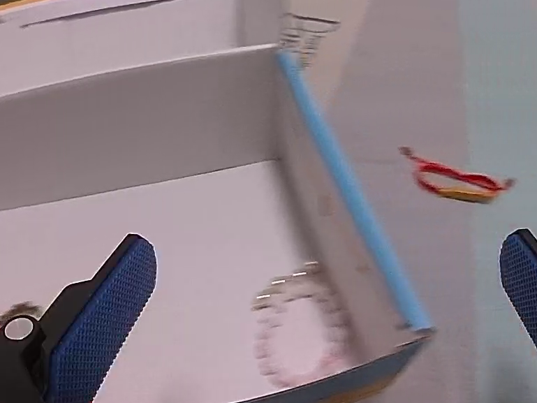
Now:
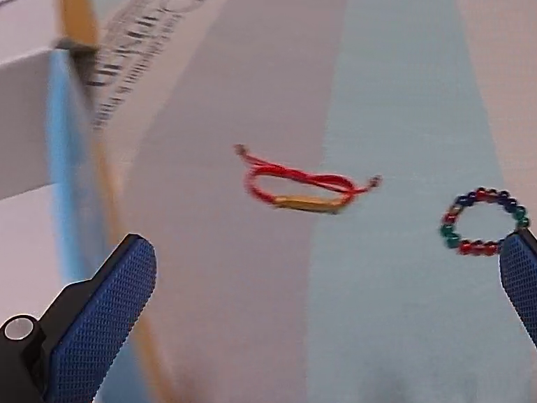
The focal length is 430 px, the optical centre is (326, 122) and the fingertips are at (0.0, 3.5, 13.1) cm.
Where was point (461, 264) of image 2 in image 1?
out of view
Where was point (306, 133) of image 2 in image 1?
[454, 141]
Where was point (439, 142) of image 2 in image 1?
out of view
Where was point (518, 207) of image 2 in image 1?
out of view
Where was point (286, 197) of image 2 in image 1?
[449, 188]
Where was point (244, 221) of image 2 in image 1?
[417, 207]
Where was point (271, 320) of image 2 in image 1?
[447, 283]
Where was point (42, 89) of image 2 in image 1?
[276, 80]
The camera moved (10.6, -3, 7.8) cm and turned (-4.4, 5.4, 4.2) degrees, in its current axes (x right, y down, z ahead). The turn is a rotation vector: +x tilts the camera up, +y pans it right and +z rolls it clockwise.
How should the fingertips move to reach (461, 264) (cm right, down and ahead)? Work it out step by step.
Match in image 1: out of view, so can't triangulate
Depth by eye ≈ 27.8 cm
Right of the camera ≈ 9.4 cm
Down from the camera ≈ 9.9 cm
Offset = (right, down, depth) − fingertips = (9.4, 9.9, 27.8) − (0.0, 3.5, 13.1) = (9.4, 6.4, 14.7) cm
Would the fingertips close on that exact spot? no
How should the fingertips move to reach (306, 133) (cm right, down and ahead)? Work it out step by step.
Match in image 1: (454, 141)
Lens distortion: small
With the camera's turn undone = (454, 141) rotated by (4.4, -5.4, -4.2) degrees = (411, 100)
Disparity in x = 411 − 306 = 105 px
Pixels from centre = 411 − 326 = 85 px
Depth = (focal length × move right − pixels from centre × move ahead) ÷ disparity = (430 × 10.6 − 85 × 7.8) ÷ 105 = (4558 − 663) ÷ 105 = 3895 ÷ 105 = 37.1 cm
Right of the camera = (x − centre x) × depth ÷ focal length = (306 − 326) × 37.1 ÷ 430 = -1.7 cm
Down from the camera = (y − centre y) × depth ÷ focal length = (133 − 122) × 37.1 ÷ 430 = 0.9 cm
Offset = (right, down, depth) − fingertips = (-1.7, 0.9, 37.1) − (0.0, 3.5, 13.1) = (-1.7, -2.6, 24.0) cm
Would the fingertips close on that exact spot? no
